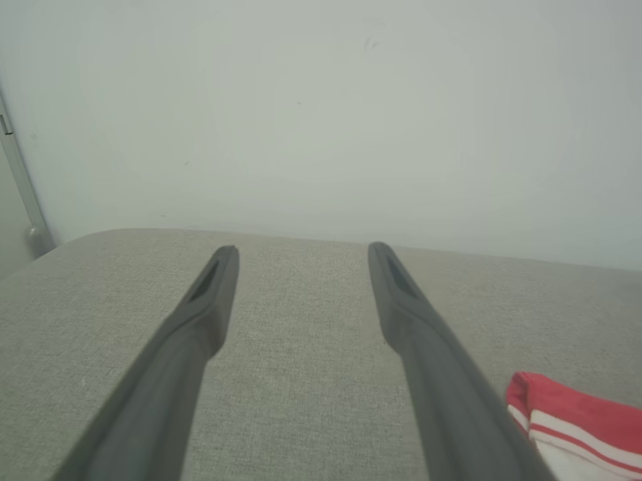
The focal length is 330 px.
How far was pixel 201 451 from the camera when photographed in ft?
0.637

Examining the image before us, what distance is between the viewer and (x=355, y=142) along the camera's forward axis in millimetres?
562

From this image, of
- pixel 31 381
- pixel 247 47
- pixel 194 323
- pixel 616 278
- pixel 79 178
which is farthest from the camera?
pixel 79 178

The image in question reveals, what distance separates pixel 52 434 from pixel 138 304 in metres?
0.127

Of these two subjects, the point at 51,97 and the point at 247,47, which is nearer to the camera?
the point at 247,47

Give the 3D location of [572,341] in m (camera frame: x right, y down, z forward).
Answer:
(0.224, 0.090, 0.288)

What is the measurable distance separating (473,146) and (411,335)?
1.825 ft

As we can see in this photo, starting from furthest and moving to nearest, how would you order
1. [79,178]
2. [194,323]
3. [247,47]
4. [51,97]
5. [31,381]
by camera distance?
[79,178]
[51,97]
[247,47]
[31,381]
[194,323]

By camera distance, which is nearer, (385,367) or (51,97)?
(385,367)

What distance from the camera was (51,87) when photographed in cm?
57.3

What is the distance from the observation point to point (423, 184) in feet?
1.910

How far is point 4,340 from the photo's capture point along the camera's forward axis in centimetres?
26.5

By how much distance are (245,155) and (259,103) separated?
0.317ft

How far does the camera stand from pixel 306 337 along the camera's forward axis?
0.917ft

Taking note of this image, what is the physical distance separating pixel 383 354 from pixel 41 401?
247 mm

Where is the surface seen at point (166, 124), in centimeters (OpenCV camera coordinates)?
(-28.3, -21.2, 58.4)

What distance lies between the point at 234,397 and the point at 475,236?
53.8 centimetres

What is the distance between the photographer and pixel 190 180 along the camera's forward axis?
632 millimetres

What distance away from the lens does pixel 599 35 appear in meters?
0.456

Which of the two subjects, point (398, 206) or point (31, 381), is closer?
point (31, 381)

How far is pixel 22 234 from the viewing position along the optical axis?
0.680 metres

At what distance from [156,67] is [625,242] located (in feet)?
2.958

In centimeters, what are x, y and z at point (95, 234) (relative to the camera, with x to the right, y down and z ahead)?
(-32.7, -0.9, 46.6)
